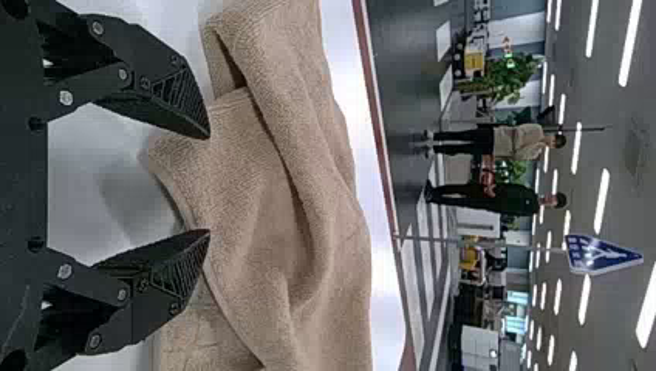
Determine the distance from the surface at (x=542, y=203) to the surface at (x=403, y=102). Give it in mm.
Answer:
2316mm
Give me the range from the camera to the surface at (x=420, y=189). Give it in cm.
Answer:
484.8cm
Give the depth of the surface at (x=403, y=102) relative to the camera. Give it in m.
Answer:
3.963m
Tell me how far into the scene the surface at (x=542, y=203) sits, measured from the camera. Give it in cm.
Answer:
437.2cm
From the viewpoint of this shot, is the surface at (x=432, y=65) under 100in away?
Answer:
no
